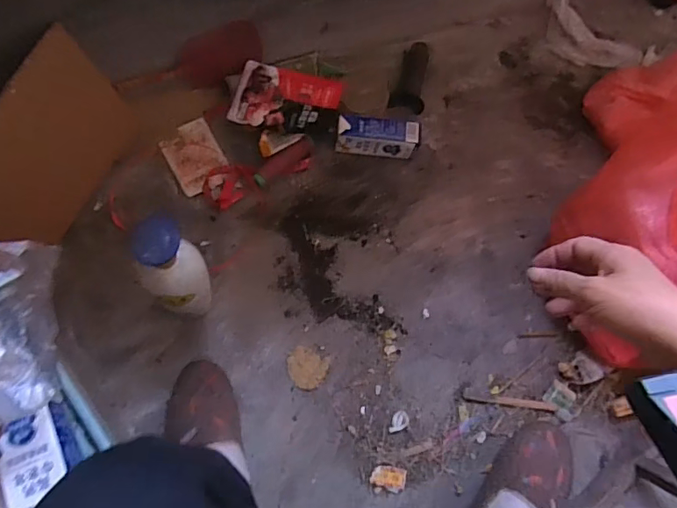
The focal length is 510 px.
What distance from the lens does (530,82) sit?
3.234 ft

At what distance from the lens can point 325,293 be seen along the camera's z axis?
790mm

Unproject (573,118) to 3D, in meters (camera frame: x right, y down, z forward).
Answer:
(0.413, -0.240, 0.959)

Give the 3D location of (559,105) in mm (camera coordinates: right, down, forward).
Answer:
(391, -263, 964)

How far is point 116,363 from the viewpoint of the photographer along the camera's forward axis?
0.710 metres

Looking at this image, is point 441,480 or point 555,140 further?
point 555,140

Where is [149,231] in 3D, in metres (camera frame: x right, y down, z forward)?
(-0.197, -0.024, 0.520)

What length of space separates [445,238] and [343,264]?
0.170 m

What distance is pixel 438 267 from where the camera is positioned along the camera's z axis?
82.2 centimetres

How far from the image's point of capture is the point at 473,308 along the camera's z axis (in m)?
0.804

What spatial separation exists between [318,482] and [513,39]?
0.862 metres

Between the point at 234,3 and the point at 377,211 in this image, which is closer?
the point at 234,3

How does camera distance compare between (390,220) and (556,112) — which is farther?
(556,112)

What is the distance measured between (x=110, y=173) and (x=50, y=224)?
12.1cm

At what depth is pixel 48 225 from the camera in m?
0.725

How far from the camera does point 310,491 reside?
2.262 ft

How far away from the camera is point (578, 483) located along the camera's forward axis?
0.730 m

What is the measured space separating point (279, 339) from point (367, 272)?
0.174 metres

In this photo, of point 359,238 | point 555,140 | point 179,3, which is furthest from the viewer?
point 555,140

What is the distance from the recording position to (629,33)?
42.27 inches

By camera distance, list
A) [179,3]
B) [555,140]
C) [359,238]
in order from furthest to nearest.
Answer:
[555,140], [359,238], [179,3]

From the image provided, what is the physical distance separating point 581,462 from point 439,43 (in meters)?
0.748

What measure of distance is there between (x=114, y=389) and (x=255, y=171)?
397mm
